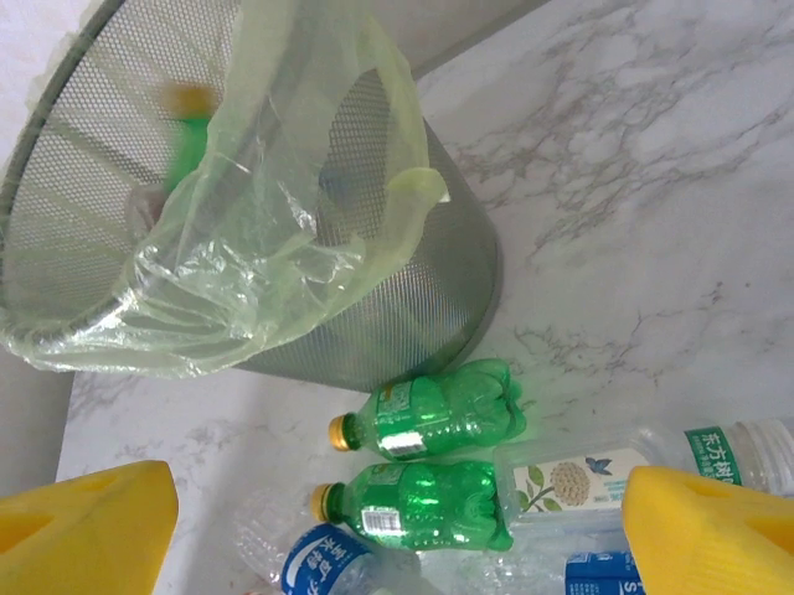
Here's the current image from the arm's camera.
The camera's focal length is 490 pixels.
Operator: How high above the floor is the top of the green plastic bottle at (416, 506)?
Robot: ~6 centimeters.
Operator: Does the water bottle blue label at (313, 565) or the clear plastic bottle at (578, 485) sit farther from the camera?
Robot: The water bottle blue label.
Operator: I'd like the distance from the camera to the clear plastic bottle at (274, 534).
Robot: ~46 centimeters.
